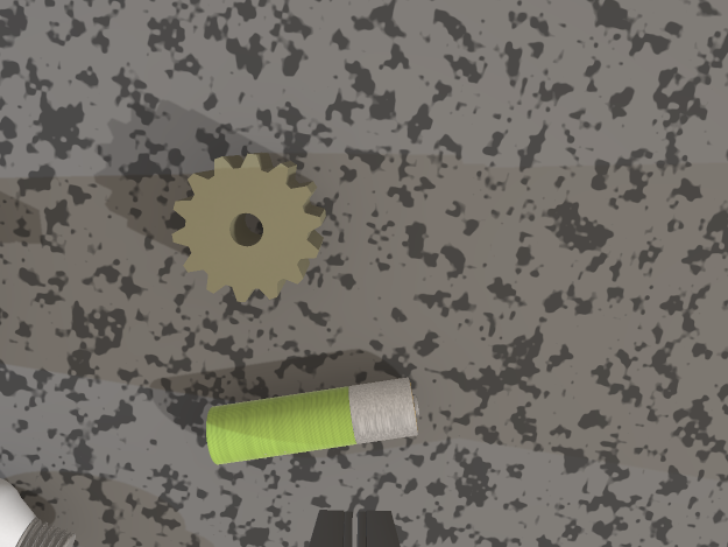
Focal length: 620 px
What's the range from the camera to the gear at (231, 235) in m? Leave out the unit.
0.172
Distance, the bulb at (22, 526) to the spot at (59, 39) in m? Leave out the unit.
0.152
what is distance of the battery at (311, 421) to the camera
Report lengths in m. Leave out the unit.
0.189
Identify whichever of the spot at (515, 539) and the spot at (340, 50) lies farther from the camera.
spot at (515, 539)
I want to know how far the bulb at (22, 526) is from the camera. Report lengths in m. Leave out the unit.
0.197
